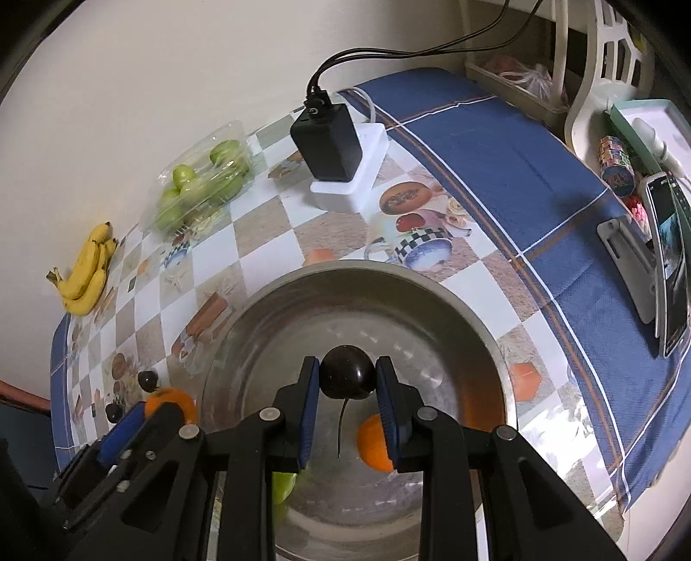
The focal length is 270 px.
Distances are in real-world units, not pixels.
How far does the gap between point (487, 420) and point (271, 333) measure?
17.8 centimetres

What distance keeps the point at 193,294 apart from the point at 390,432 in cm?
27.2

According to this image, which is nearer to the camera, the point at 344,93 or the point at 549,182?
the point at 549,182

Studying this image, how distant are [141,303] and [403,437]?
0.381m

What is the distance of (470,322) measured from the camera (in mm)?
152

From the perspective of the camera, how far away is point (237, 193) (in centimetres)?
30.7

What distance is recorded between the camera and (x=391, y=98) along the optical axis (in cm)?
31.3

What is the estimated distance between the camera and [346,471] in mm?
167

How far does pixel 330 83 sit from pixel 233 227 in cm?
30.1

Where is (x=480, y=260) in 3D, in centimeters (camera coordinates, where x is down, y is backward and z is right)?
(-3.0, -19.6, 11.2)

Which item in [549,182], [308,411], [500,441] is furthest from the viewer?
[549,182]

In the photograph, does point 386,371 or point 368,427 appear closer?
point 386,371

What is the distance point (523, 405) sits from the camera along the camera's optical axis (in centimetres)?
14.7

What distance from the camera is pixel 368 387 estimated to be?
11.3 cm

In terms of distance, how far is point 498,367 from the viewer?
13.7 cm

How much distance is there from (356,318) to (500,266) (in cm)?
12.7

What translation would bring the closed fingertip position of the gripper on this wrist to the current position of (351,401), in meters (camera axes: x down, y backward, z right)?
(0.042, -0.057, 0.004)

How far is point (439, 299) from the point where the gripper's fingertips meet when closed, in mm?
79

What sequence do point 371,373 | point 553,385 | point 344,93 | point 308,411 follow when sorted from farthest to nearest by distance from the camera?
point 344,93 > point 553,385 > point 371,373 > point 308,411

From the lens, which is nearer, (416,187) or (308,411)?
(308,411)

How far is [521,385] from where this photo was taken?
15.3 cm

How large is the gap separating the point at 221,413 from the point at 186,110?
43.3 centimetres

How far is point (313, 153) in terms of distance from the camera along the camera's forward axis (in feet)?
0.648

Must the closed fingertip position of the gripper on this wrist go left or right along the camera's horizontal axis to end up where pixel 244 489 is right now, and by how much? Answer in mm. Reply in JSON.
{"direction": "left", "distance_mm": 25}

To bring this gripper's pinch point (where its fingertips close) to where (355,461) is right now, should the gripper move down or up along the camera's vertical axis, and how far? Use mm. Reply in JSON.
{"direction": "down", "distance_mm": 85}

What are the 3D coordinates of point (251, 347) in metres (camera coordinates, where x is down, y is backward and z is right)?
(0.043, -0.212, -0.078)

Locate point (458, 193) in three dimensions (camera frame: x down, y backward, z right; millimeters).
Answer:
(-100, -225, 110)
